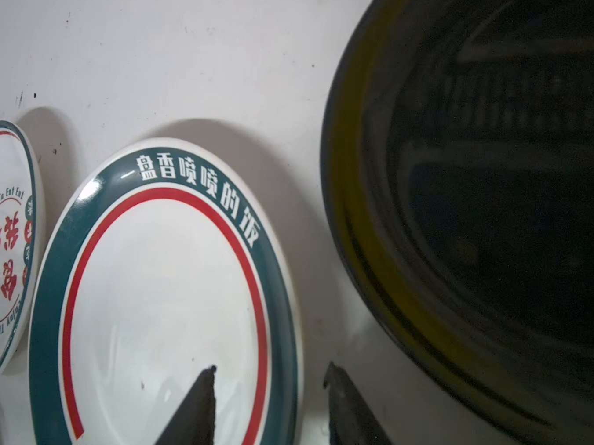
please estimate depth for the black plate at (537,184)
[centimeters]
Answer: 9.0 cm
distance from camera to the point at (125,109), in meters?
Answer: 0.184 m
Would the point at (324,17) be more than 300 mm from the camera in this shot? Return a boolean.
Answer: false
